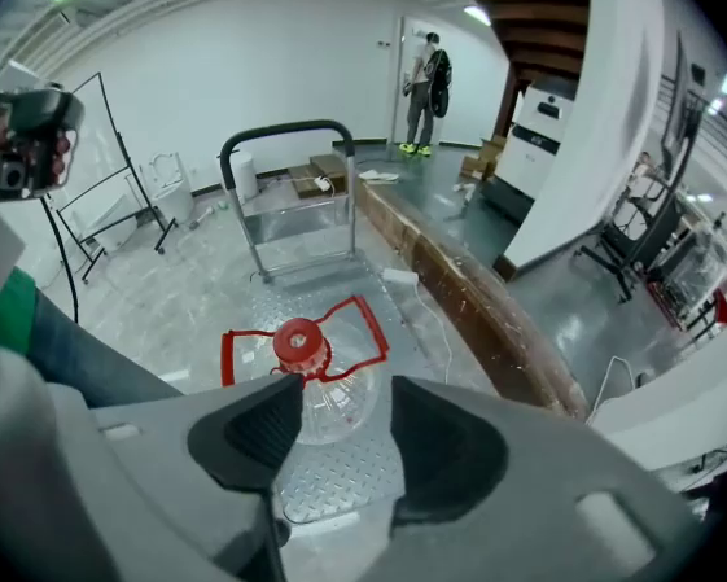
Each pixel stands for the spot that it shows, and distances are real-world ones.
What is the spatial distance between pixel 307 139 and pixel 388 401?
118.24 inches

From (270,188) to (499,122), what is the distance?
303.9cm

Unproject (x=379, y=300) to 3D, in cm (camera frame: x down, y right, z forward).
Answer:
(4.2, 7.2, 90.2)

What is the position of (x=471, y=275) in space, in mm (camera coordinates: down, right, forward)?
(-71, 522, 898)

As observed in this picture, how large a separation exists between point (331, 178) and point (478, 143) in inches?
135.08

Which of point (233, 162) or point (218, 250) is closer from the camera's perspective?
point (218, 250)

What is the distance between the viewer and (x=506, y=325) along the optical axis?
0.74 metres

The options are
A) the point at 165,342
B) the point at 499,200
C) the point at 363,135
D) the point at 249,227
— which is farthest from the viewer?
the point at 363,135

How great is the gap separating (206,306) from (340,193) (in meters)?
1.68

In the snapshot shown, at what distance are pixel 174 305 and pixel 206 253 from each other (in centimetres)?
52.6

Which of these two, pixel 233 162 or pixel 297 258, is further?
pixel 233 162

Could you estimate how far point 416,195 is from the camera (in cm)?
140.7

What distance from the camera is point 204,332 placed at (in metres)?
0.90

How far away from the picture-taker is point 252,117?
1.66 meters

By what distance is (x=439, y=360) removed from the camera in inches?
36.88

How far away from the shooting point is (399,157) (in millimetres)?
2093

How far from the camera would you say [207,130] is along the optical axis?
59.35 inches

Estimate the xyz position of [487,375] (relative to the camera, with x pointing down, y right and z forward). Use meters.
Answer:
(0.423, 0.626, 0.875)

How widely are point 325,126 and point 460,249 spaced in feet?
2.88

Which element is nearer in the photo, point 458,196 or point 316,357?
point 316,357

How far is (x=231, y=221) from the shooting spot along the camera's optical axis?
161.8 centimetres

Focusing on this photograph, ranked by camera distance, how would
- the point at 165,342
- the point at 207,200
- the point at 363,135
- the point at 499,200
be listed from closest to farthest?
the point at 165,342 → the point at 499,200 → the point at 207,200 → the point at 363,135

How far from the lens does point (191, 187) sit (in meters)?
1.91
